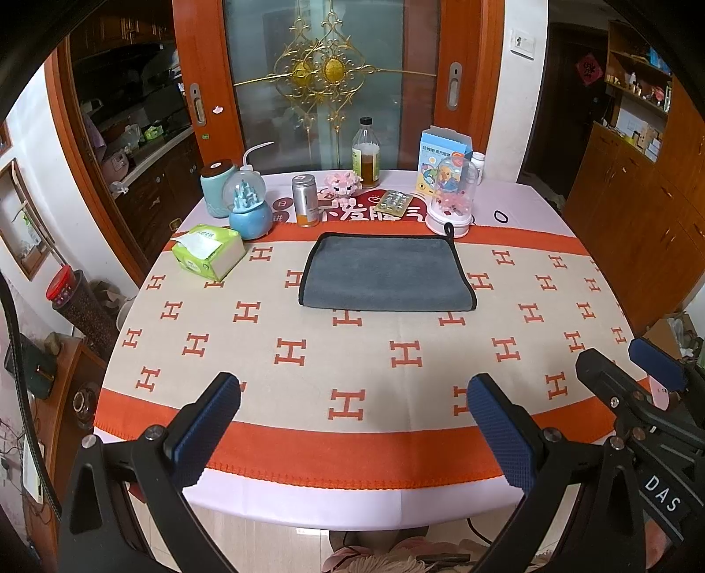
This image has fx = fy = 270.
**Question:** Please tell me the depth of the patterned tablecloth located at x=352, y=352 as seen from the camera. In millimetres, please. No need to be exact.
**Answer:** 398 mm

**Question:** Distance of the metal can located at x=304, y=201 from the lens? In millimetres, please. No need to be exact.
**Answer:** 545 mm

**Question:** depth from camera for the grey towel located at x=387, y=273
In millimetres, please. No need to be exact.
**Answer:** 479 mm

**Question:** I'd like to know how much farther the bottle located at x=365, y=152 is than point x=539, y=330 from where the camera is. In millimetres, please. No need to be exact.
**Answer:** 212 mm

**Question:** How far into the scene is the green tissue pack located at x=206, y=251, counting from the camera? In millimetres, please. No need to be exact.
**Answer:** 459 mm

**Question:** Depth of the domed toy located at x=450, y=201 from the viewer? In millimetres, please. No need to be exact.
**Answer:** 519 mm

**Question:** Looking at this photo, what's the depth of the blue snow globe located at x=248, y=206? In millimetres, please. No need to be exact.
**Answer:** 526 mm

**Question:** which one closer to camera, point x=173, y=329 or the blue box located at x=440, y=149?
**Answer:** point x=173, y=329

